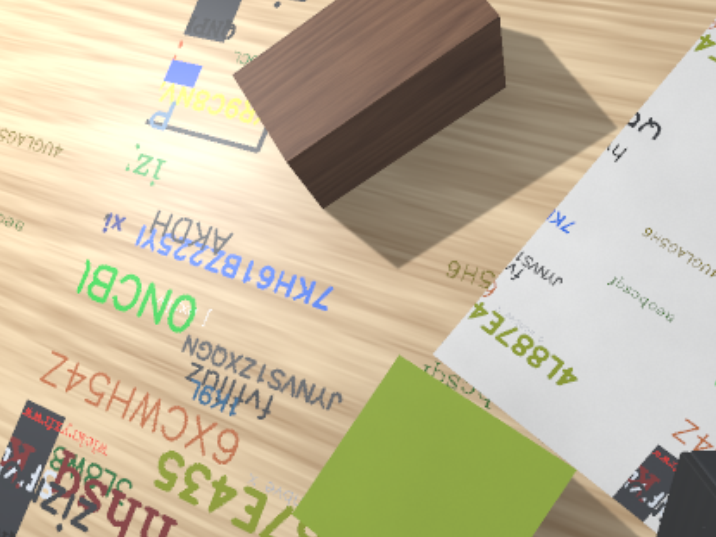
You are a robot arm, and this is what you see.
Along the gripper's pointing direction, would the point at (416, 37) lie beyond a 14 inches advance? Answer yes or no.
No
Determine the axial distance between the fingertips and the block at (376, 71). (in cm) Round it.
18 centimeters
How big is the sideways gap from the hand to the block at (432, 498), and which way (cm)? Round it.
4 centimeters to the right
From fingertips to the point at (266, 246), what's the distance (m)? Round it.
0.21 meters
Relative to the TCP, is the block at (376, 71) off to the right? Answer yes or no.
Yes
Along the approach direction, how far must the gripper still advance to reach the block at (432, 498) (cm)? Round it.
8 centimeters
